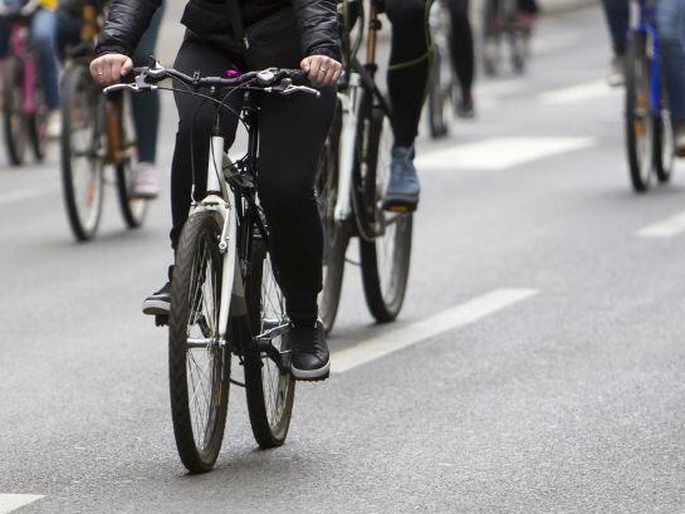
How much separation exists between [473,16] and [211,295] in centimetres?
5523

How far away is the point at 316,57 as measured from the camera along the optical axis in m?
11.5

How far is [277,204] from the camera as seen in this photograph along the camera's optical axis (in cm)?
1192

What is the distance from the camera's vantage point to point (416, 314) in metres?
17.4

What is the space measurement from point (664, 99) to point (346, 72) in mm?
9865

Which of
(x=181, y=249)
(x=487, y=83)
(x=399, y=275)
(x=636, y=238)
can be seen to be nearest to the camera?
(x=181, y=249)

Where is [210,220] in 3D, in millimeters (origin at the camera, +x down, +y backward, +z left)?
(-90, -11478, 324)

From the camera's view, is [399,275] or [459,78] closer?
[399,275]

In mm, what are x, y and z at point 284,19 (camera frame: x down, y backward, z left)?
(-621, -12212, 151)

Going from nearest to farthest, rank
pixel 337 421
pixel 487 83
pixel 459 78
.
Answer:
pixel 337 421 < pixel 459 78 < pixel 487 83

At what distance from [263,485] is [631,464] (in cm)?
106

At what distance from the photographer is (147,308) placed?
11541 mm

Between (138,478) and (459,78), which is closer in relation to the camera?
(138,478)

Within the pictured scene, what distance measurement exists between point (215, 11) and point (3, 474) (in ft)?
4.38

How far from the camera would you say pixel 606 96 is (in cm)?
4059

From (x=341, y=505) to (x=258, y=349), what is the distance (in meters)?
0.93

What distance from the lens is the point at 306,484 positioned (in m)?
11.7

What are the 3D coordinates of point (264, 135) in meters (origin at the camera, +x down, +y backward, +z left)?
(-0.31, -11.92, 0.20)

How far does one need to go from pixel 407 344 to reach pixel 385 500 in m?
4.77

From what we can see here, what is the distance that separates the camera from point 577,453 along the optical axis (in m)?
12.4

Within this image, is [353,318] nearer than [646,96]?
Yes

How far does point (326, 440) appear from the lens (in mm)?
12828

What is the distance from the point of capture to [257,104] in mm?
12025
